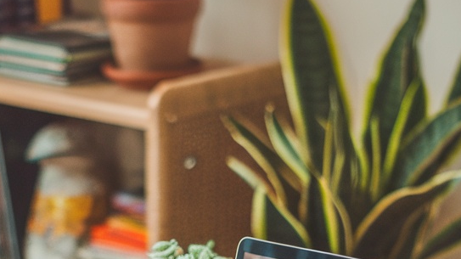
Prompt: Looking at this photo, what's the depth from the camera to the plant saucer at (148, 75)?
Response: Around 260.5 centimetres

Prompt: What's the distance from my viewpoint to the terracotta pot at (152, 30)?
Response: Around 257.3 centimetres

